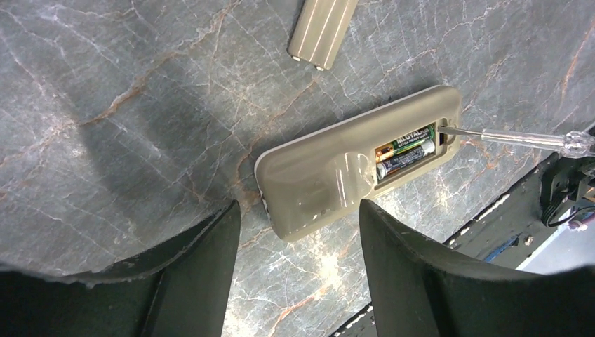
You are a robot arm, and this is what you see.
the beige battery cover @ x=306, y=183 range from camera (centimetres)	14.2
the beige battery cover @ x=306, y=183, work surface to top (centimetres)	2.4
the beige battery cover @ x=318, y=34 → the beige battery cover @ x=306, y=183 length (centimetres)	6.9
